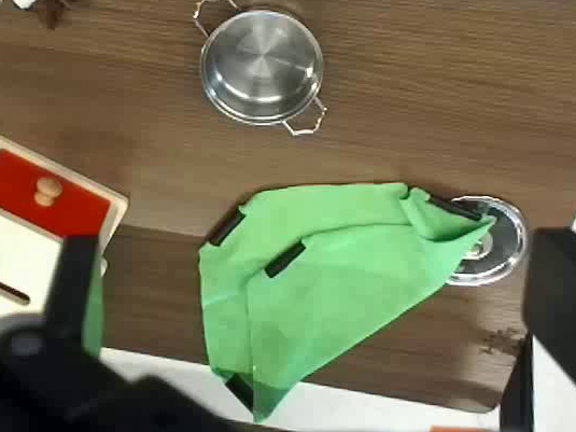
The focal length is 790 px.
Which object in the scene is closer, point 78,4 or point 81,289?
point 81,289

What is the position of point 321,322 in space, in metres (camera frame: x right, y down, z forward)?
(0.032, 0.107, 0.813)

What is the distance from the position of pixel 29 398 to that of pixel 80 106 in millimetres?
634

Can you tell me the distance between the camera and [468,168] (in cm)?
71.3

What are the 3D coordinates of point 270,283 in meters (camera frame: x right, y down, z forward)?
(-0.018, 0.067, 0.793)

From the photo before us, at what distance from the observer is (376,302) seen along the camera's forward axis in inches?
31.38

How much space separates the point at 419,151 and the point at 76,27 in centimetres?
31.7

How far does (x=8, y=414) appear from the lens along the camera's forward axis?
0.104 m

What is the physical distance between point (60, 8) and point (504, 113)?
0.381 meters

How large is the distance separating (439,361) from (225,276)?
238 millimetres

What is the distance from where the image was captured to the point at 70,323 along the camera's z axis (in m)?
0.121

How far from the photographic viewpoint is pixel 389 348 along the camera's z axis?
838 mm

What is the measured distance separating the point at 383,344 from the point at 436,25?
344 mm

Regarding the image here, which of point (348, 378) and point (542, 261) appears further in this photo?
point (348, 378)

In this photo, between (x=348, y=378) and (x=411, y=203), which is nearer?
(x=411, y=203)

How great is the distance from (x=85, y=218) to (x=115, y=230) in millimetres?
50

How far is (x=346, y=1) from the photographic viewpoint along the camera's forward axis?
0.636 m

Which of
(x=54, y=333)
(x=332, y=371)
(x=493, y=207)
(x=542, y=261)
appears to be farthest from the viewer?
(x=332, y=371)

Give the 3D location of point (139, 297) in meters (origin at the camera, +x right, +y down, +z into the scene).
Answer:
(-0.157, 0.086, 0.825)

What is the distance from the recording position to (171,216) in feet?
2.514

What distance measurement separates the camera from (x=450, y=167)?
714 millimetres

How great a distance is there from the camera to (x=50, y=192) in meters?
0.709

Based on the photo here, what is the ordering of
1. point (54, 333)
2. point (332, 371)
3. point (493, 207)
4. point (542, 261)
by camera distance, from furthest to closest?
1. point (332, 371)
2. point (493, 207)
3. point (542, 261)
4. point (54, 333)
